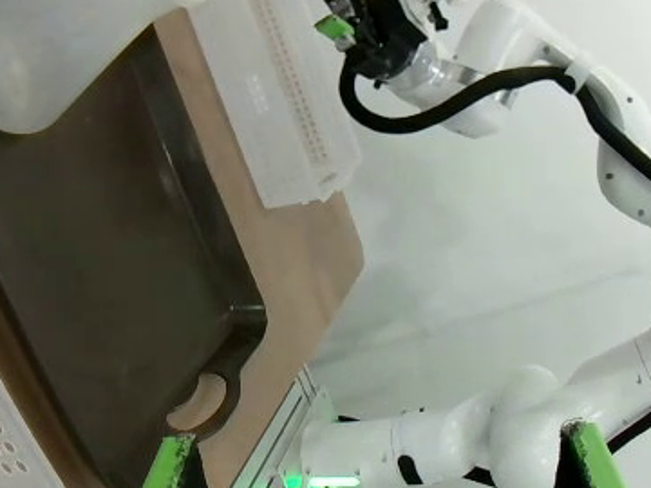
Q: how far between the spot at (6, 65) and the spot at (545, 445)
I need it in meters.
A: 0.791 metres
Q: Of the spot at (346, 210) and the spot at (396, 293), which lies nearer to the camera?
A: The spot at (346, 210)
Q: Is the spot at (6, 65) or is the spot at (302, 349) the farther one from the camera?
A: The spot at (302, 349)
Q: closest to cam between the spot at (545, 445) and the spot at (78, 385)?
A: The spot at (78, 385)
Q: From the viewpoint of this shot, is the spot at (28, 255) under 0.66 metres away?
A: Yep
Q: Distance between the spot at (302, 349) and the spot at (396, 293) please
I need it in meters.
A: 1.248 metres
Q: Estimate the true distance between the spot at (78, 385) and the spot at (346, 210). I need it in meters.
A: 0.647 metres
